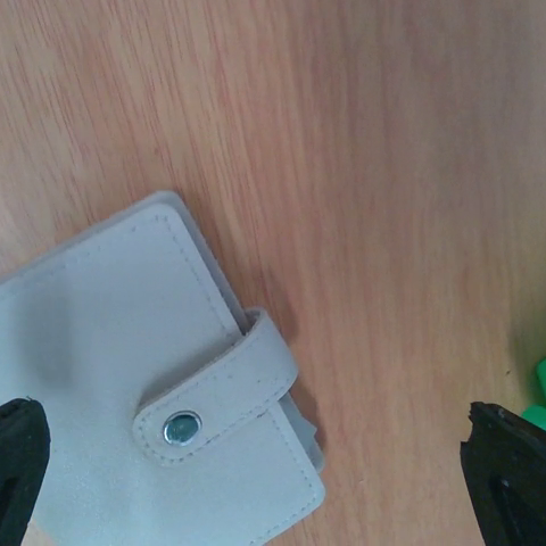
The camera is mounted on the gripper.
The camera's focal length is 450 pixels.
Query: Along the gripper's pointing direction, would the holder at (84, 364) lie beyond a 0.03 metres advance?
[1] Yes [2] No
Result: [2] No
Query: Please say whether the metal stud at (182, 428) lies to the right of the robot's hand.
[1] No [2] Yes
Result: [1] No
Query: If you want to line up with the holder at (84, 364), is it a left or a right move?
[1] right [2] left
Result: [2] left
